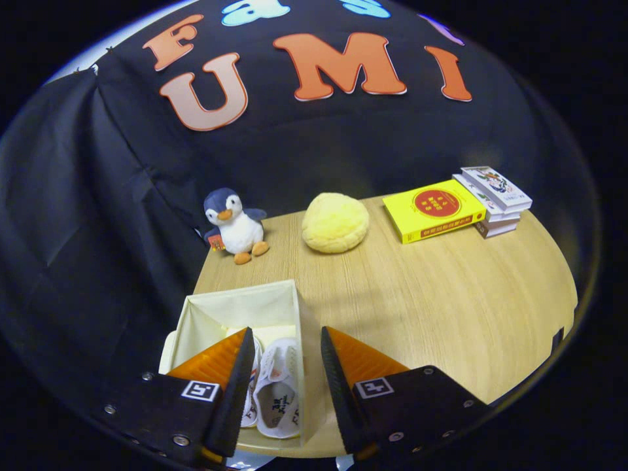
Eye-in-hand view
Input: How far away from the viewer does the storage box at pixel (265, 308) sit? Reply in plain English.
Output: The estimated depth of the storage box at pixel (265, 308) from the camera is 335 millimetres.
Input: Compare the depth of the penguin toy and the yellow round plush. Which is farther? Reply in plain English.
Output: Seen from the camera, of the penguin toy and the yellow round plush the further one is the penguin toy.
Input: Checking: how far is the yellow book from my camera right now? Reply in plain English.
Output: The estimated depth of the yellow book from the camera is 450 millimetres.
Input: Determine whether the yellow round plush is wider than 200 millimetres. (Y/N)
Output: N
